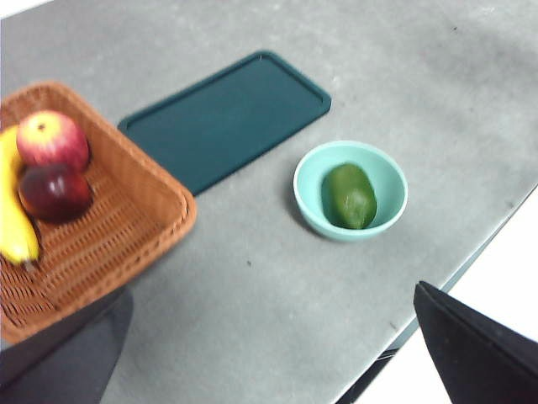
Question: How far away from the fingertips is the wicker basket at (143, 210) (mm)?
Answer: 343 millimeters.

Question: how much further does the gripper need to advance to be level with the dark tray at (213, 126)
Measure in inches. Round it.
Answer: 16 inches.

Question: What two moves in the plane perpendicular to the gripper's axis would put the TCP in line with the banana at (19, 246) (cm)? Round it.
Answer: Left: 25 centimeters and down: 10 centimeters.

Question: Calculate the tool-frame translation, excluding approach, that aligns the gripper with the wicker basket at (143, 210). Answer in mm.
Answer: Left: 150 millimeters and down: 89 millimeters.

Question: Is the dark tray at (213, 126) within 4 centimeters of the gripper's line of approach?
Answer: Nope.

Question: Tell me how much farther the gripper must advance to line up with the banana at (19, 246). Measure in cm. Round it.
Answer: 23 centimeters.

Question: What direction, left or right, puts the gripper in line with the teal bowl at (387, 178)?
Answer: Right.

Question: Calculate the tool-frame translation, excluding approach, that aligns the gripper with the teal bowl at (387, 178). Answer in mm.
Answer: Right: 125 millimeters and down: 55 millimeters.

